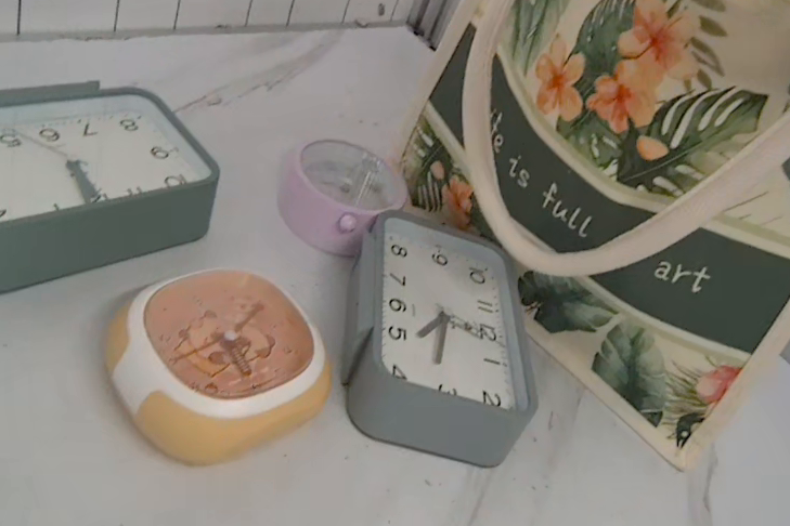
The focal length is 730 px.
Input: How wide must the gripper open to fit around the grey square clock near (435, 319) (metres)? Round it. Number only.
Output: 0.11
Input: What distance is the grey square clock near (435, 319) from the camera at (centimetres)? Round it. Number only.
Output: 42
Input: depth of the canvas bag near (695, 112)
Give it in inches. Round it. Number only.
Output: 15
